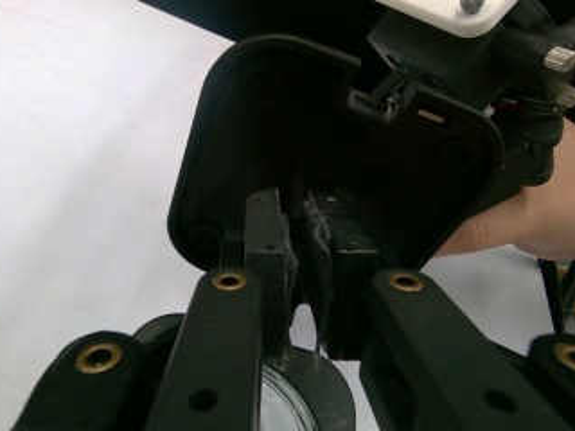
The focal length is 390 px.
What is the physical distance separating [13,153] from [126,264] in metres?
0.100

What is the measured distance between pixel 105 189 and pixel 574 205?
234 mm

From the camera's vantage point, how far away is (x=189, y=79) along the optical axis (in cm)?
31.0

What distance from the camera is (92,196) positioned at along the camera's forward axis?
0.221 metres

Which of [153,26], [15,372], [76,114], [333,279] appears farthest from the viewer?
[153,26]

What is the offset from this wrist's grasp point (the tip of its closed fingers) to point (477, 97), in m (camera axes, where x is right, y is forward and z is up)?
(0.059, 0.016, 0.039)

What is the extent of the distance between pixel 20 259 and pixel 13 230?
0.059ft

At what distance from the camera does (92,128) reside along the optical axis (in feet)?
0.816

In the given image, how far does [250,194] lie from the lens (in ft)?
0.295

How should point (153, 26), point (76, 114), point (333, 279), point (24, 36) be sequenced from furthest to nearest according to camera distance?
point (153, 26), point (24, 36), point (76, 114), point (333, 279)

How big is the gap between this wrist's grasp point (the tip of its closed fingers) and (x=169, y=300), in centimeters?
11.9

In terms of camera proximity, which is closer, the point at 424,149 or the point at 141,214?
the point at 424,149

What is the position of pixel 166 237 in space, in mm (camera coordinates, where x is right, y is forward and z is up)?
(-71, 223, -13)

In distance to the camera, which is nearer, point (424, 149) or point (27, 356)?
point (424, 149)

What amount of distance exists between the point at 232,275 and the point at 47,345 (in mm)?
148

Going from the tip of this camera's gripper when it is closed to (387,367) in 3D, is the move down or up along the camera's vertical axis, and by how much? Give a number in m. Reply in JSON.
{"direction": "down", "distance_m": 0.026}

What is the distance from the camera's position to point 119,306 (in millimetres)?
192

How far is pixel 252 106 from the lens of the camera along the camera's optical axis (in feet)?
0.293

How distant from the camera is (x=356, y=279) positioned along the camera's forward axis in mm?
79

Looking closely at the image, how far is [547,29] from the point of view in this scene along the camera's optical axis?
0.114 metres

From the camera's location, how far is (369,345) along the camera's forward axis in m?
0.079

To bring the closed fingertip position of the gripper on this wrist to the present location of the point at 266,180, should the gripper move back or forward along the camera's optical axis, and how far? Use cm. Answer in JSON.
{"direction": "back", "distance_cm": 2.4}

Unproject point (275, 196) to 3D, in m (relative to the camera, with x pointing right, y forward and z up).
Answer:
(-0.003, 0.088, 0.004)

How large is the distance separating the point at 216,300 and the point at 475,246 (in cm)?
13.6

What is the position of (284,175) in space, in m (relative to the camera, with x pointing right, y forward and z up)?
(-0.001, 0.086, 0.009)

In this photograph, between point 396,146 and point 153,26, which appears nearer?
point 396,146
